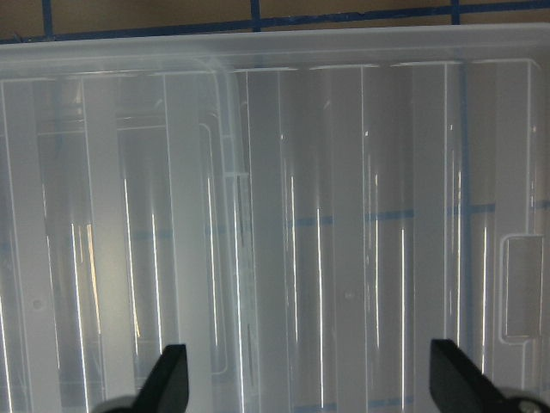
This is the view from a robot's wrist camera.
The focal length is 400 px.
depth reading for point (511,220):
49.0 cm
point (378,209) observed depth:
48.6 cm
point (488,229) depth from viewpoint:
49.1 cm
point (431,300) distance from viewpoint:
49.8 cm
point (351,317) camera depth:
49.7 cm
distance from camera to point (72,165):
47.0 cm
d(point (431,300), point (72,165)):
46.6 cm
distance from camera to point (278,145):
47.6 cm
